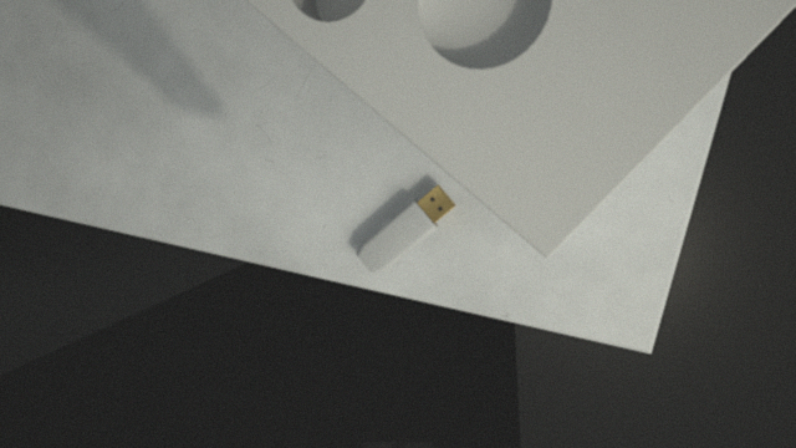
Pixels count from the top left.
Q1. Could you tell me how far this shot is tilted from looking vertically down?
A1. roughly 16°

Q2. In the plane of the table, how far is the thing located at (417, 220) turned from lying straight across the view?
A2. roughly 41°

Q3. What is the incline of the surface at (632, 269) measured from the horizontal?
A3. roughly 0°

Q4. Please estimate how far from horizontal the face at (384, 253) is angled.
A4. roughly 0°

